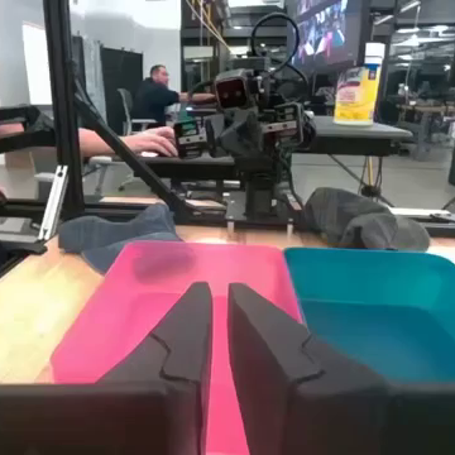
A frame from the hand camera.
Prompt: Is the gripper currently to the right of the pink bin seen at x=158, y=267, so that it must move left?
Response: Yep

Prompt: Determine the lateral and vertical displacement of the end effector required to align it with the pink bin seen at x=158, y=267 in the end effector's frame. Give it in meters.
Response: Left 0.042 m and down 0.168 m

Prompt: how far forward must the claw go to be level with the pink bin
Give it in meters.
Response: 0.367 m

